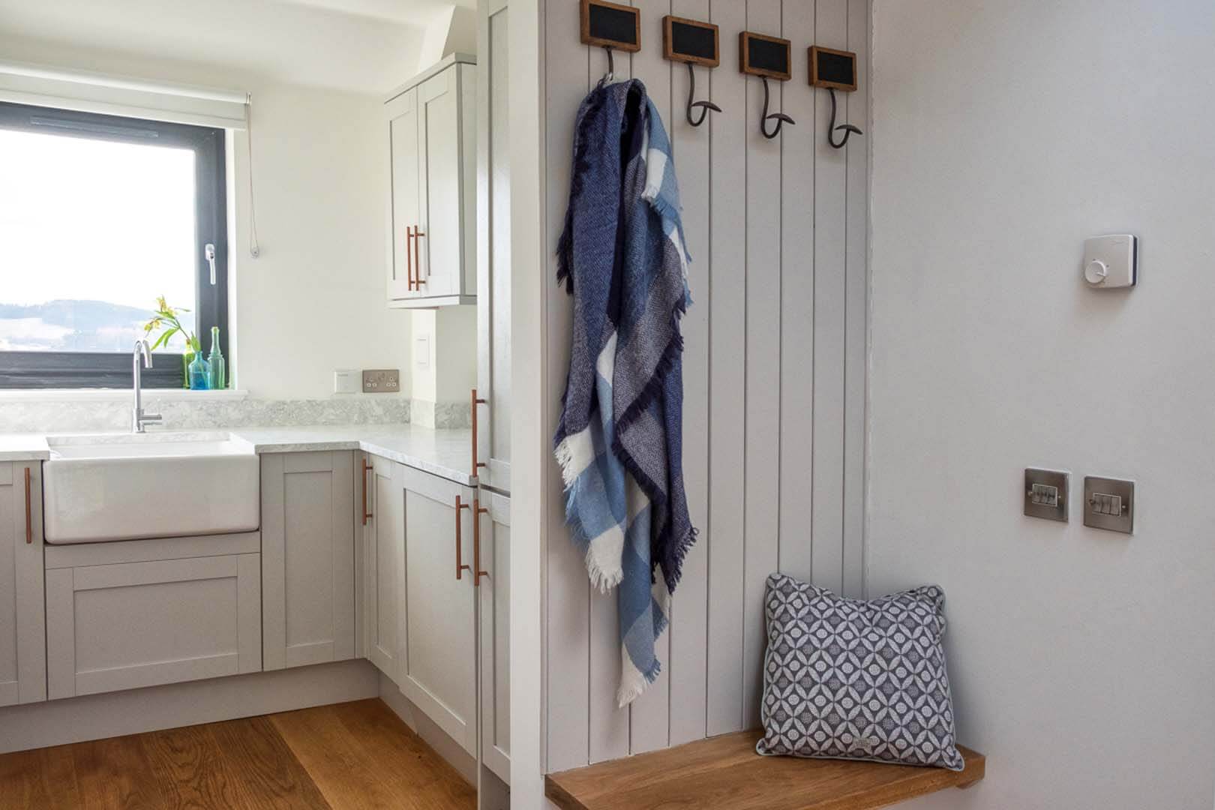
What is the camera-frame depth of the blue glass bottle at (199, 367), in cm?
354.3
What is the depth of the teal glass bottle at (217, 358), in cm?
356.4
